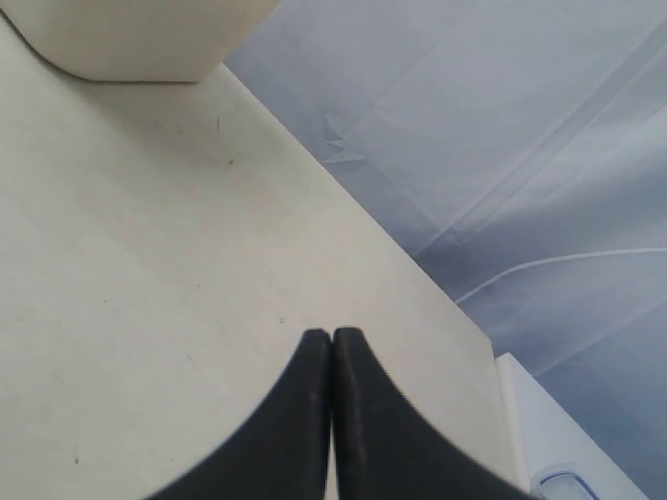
- What depth does the camera see the spot at pixel (x=474, y=346) at?
- 708 mm
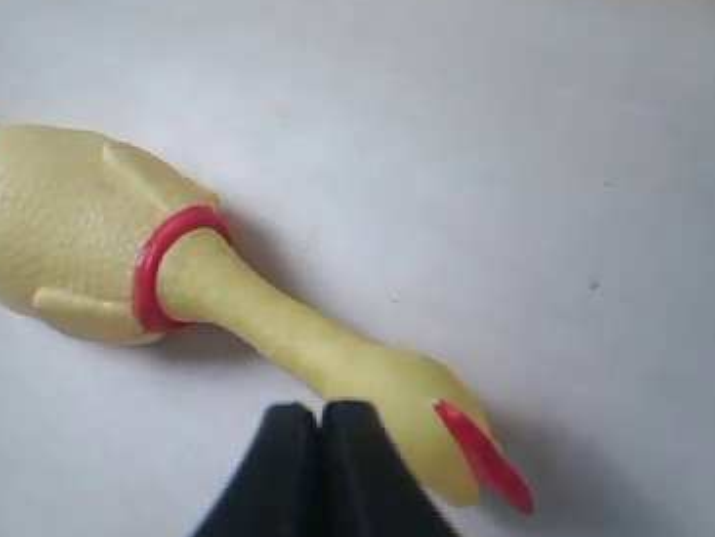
- What depth does the camera see the spot at pixel (x=575, y=202) at?
- 358 mm
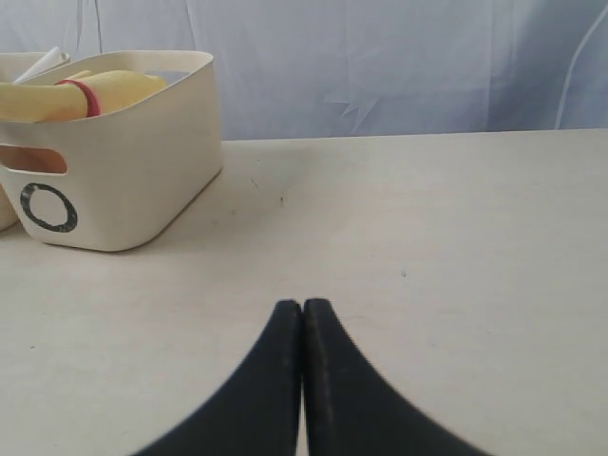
- What depth does the camera see the spot at pixel (x=296, y=330) at?
- 98 mm
